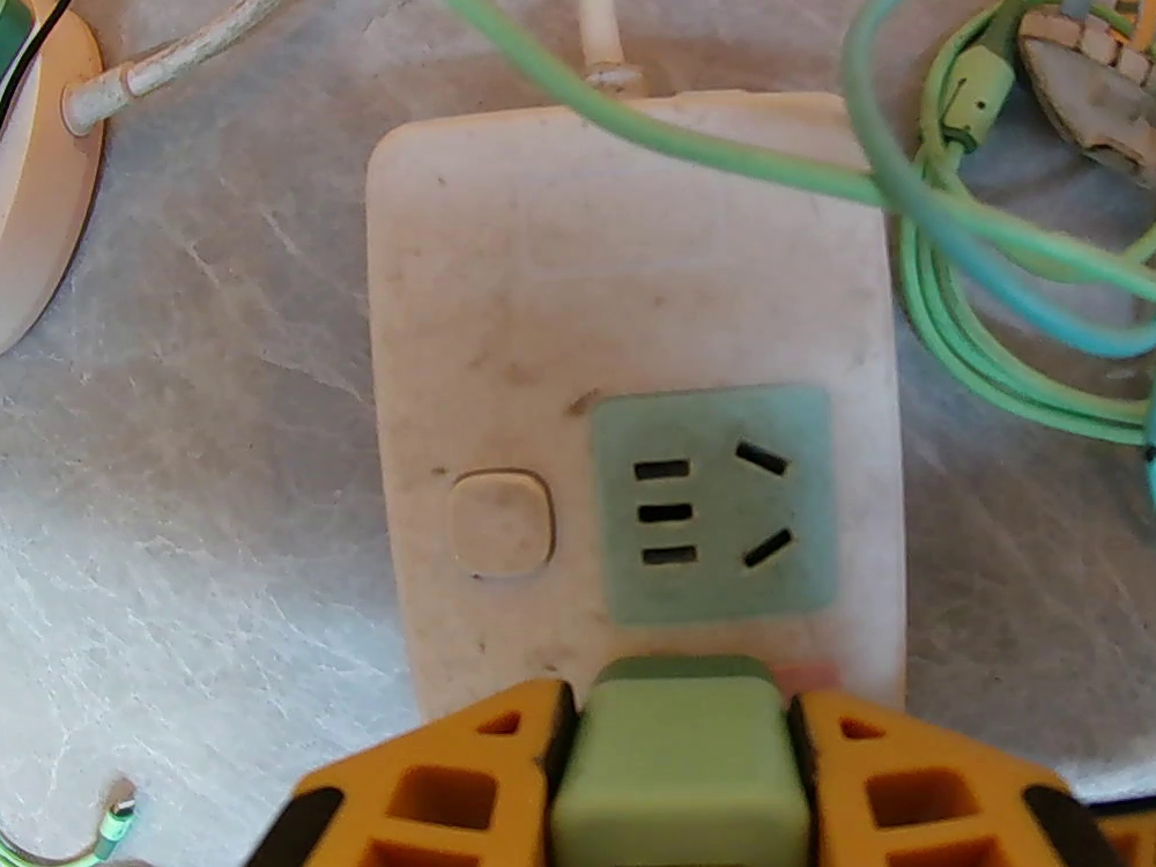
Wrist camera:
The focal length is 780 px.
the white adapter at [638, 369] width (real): 0.077 m
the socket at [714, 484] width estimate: 0.034 m
